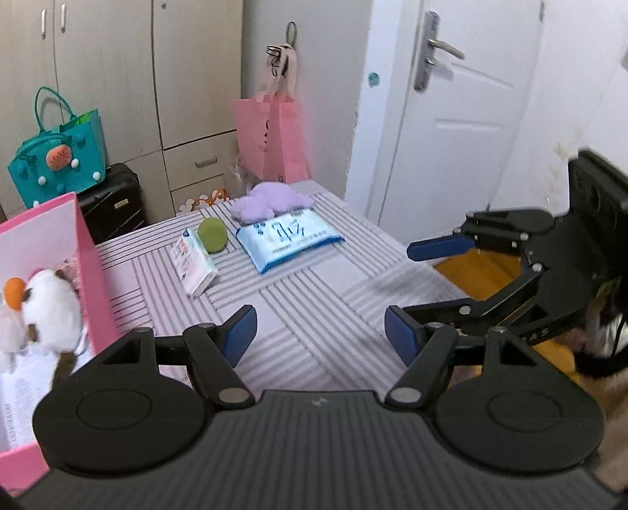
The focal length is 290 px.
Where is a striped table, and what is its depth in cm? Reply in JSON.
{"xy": [338, 275], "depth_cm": 35.7}
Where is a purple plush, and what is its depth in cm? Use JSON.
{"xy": [271, 200], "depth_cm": 41.6}
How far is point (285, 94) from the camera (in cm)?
77.6
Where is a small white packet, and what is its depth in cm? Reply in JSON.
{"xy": [194, 263], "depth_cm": 30.1}
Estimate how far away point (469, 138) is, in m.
0.884
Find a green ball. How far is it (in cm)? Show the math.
Position in the image: (212, 235)
Edges: (205, 217), (221, 251)
Size in the image = sqrt((221 - 205)^2 + (251 - 217)^2) = 38 px
True size: about 4.8 cm
Distance = focal length * true size / size in the image = 290 * 4.8 / 38 = 36.6 cm
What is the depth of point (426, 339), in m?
0.105
